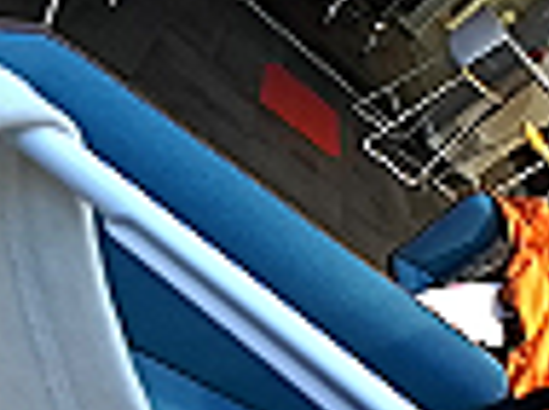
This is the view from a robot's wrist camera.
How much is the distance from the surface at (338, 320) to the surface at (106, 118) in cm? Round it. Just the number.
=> 46
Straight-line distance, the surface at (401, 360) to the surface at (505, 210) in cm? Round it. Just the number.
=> 92
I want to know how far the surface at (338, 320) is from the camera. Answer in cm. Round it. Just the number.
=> 82
